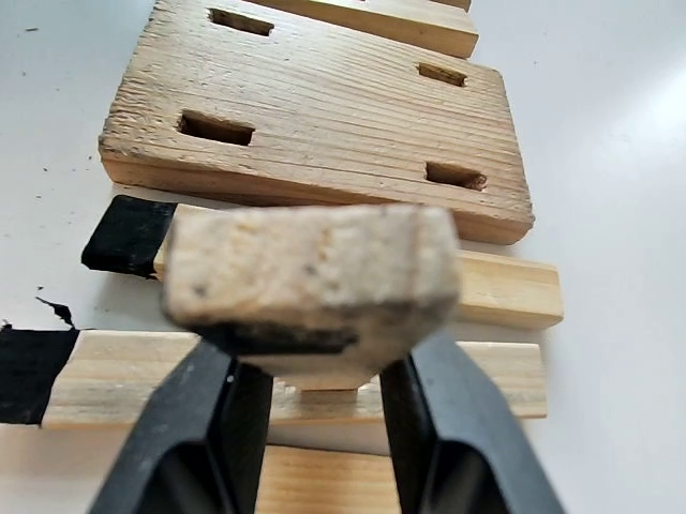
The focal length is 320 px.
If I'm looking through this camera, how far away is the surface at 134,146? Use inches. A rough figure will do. It's about 6 in away.
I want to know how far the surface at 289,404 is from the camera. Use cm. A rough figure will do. Looks like 13 cm.
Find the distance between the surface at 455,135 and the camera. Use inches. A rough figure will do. The surface at 455,135 sits about 8 in away.
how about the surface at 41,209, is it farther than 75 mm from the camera yes
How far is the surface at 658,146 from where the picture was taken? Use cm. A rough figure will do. I'd say 29 cm.
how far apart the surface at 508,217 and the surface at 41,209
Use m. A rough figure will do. Looks like 0.24 m.
